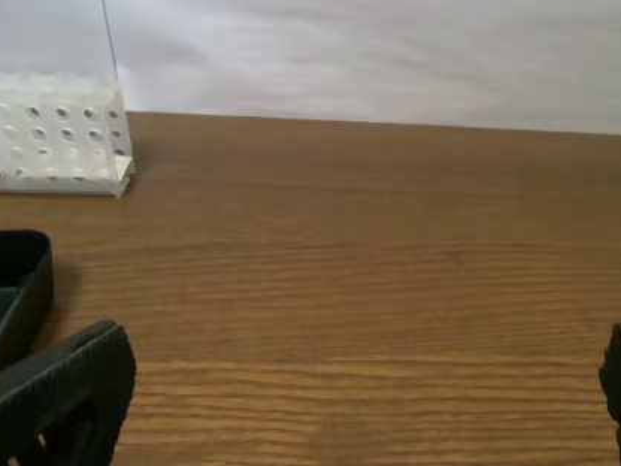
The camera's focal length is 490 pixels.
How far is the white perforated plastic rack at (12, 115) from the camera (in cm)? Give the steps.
Real span ≈ 10.0 cm
Edges: (11, 189), (13, 73)
Span in the image = √((13 - 11)² + (189 - 73)²) = 116 px
Depth = focal length × real span / span in the image = 490 × 10.0 / 116 = 42.2 cm
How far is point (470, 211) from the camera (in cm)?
47.8
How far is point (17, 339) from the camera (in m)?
0.272
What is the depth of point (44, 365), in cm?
7.8
